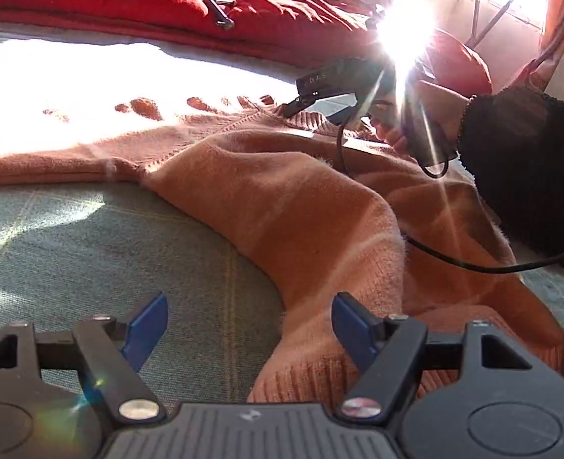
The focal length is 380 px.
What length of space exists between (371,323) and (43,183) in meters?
0.26

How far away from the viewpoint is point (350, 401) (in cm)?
6.5

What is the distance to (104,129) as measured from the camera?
1.086ft

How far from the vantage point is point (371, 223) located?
219 millimetres

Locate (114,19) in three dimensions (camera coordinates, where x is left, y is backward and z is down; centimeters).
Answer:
(31.1, -58.4, -39.7)

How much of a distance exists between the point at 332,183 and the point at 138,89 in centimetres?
32.1

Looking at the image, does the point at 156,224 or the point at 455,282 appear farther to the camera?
the point at 455,282

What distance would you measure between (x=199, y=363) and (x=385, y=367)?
0.487 ft

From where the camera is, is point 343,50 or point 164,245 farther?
point 343,50

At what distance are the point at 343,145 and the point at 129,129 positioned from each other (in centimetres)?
22.1

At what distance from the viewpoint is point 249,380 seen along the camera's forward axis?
20.3 centimetres

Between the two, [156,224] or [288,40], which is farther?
[288,40]

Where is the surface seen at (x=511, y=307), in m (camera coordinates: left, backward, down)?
(-0.193, -0.269, 0.066)

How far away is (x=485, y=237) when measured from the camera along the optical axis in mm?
329

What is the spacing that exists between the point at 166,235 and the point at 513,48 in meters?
2.37

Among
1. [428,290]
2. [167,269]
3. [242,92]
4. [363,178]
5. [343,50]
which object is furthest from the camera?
[343,50]

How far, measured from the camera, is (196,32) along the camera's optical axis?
2.104 feet

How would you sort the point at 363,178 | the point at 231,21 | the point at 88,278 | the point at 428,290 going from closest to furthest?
the point at 88,278, the point at 428,290, the point at 363,178, the point at 231,21

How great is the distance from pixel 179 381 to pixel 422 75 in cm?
37.2

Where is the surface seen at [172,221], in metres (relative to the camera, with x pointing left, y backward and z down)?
(0.082, -0.274, -0.006)

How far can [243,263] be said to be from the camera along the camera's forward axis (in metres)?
0.27

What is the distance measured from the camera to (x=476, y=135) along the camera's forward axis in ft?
1.06

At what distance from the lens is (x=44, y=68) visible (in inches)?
15.84
